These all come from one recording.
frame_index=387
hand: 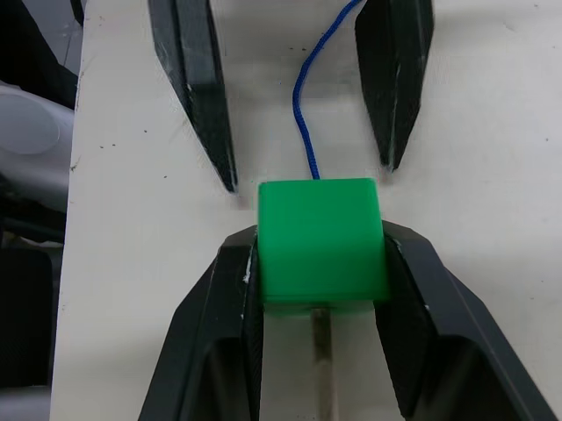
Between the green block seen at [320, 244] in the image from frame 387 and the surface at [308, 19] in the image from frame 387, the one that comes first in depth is the green block seen at [320, 244] in the image from frame 387.
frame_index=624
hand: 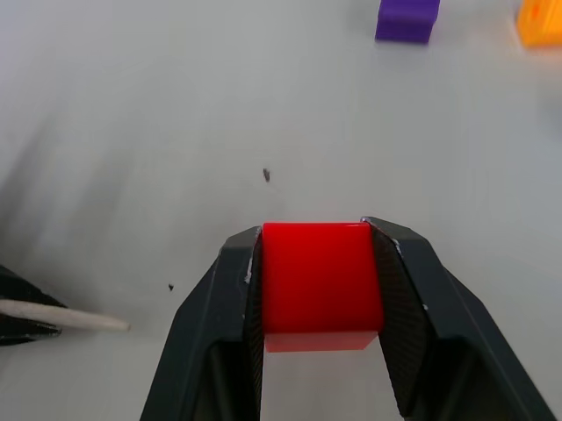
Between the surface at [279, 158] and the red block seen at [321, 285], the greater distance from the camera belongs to the surface at [279, 158].
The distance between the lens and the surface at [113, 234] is 15.6 cm.
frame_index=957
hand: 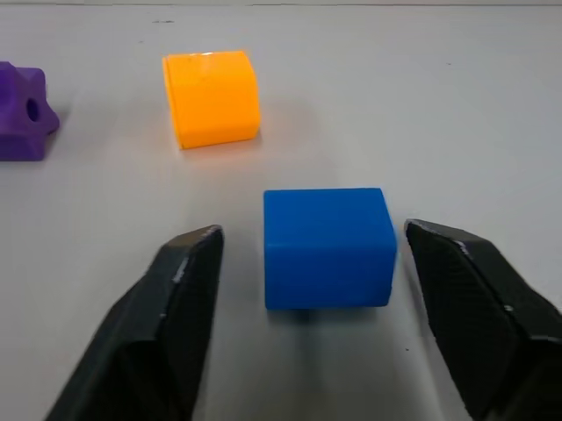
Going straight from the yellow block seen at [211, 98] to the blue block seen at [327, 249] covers 7.7 cm.
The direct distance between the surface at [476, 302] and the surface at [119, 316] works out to 6.8 cm.
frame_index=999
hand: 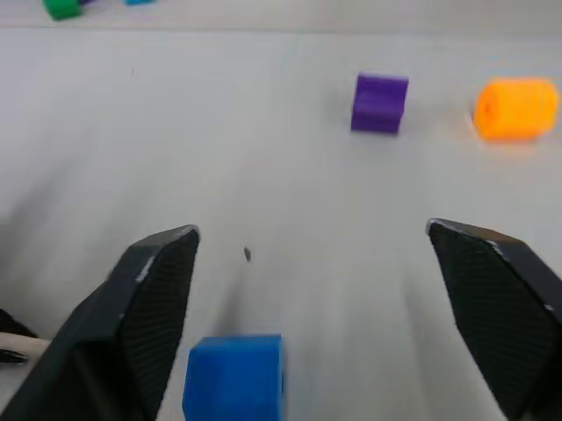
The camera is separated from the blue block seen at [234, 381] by 10.6 cm.
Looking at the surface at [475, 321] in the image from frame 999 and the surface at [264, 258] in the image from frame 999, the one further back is the surface at [264, 258] in the image from frame 999.
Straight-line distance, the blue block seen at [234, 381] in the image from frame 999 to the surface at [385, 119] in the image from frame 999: 16.4 cm.
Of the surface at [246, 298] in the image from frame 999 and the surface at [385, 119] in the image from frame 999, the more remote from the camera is the surface at [385, 119] in the image from frame 999.
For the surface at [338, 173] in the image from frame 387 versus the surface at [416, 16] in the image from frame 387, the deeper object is the surface at [338, 173] in the image from frame 387.
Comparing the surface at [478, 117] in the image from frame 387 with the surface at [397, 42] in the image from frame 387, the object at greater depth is the surface at [478, 117] in the image from frame 387.
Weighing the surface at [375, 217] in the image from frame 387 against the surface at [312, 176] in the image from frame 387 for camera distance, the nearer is the surface at [375, 217] in the image from frame 387.
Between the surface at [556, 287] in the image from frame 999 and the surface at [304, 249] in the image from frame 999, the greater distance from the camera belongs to the surface at [304, 249] in the image from frame 999.
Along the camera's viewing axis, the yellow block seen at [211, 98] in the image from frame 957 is 12.6 cm out.
